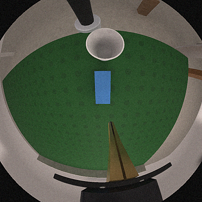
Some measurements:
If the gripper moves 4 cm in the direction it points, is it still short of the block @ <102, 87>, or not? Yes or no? Yes.
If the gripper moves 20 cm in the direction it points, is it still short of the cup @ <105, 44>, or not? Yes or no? No.
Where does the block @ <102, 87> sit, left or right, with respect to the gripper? I'd say left.
